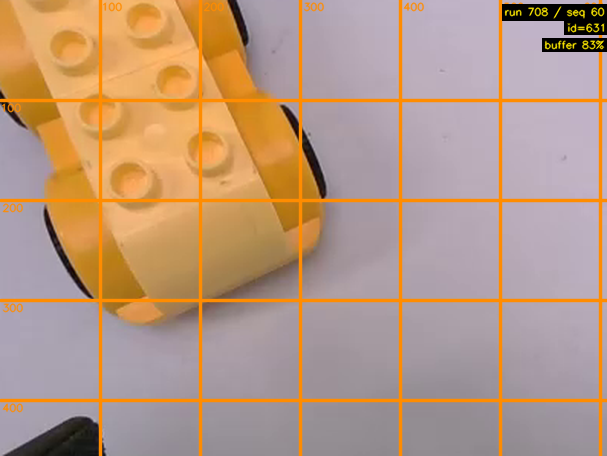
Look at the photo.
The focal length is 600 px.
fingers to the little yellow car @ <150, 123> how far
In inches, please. 3.2 in
